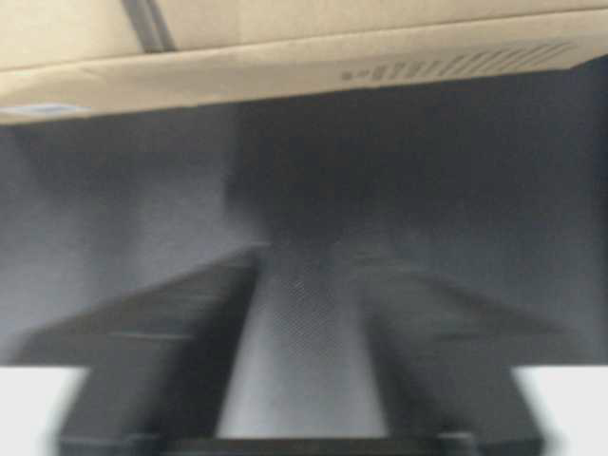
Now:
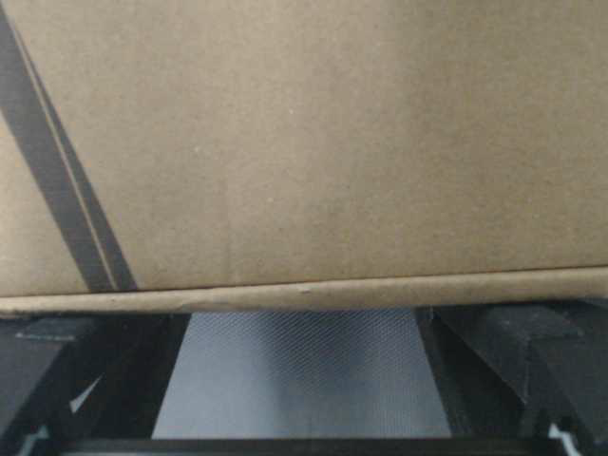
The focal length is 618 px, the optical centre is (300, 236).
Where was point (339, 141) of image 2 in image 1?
out of view
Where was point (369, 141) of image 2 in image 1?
out of view
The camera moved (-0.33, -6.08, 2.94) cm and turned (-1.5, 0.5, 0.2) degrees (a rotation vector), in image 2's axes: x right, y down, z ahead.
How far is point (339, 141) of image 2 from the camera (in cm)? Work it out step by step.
Same point in image 1: out of view, so can't triangulate
Depth ≈ 9.2 cm
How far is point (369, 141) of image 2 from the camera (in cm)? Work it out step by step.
Same point in image 1: out of view, so can't triangulate
Depth ≈ 9.2 cm
